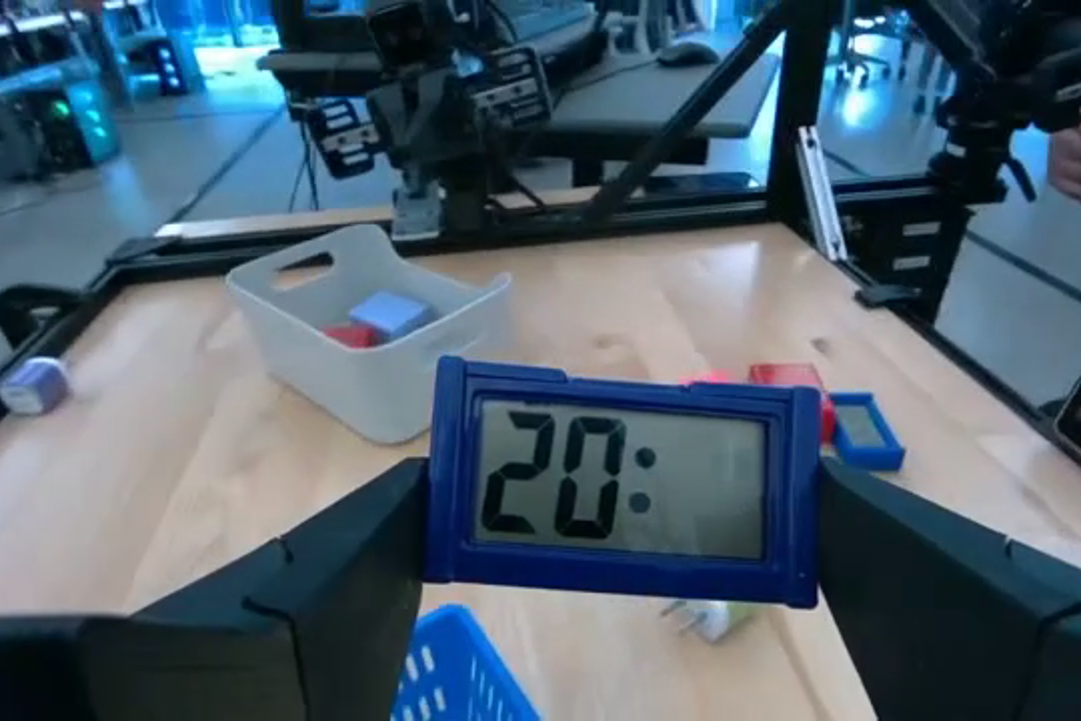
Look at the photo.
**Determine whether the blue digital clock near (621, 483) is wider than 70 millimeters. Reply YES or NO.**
NO

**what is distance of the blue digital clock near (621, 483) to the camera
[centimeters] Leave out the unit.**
9.8

